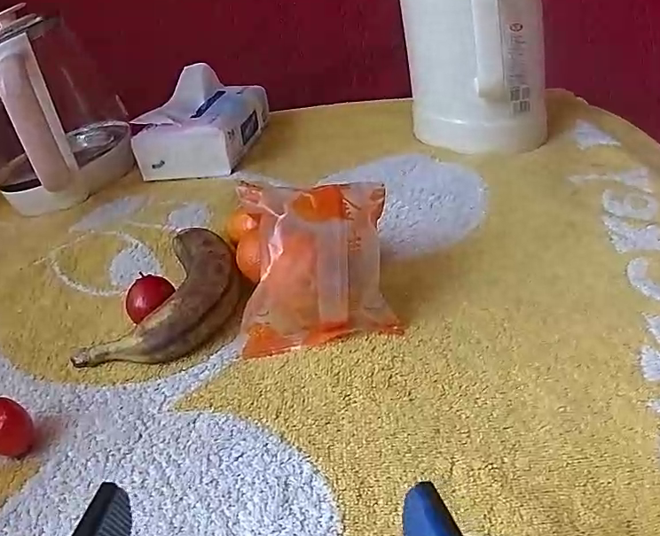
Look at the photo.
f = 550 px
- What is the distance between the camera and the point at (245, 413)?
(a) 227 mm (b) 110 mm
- a
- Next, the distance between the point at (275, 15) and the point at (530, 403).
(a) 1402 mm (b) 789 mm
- b
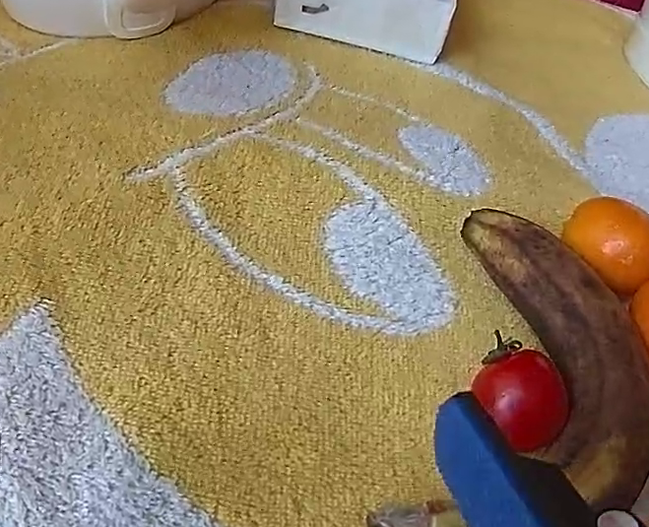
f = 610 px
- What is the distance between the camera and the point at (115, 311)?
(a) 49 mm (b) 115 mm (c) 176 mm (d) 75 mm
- c
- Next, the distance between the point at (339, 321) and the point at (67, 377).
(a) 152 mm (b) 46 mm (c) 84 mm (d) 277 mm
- c
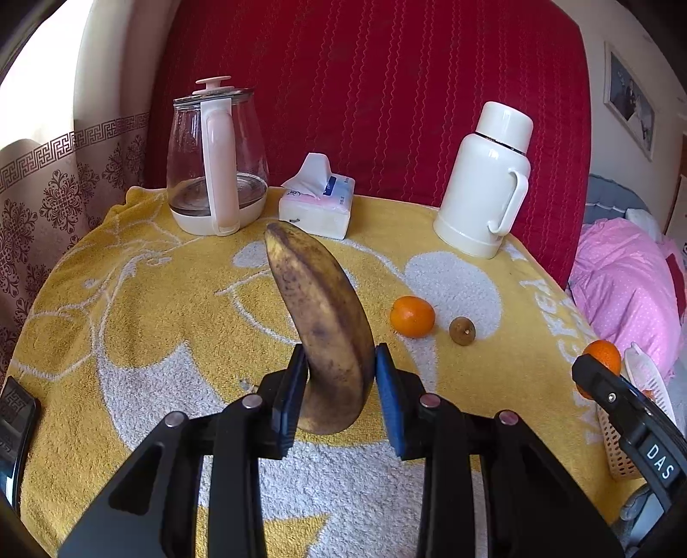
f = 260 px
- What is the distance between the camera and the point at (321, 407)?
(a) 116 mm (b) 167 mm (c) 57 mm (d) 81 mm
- a
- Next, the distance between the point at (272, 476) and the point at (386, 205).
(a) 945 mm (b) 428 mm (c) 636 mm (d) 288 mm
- b
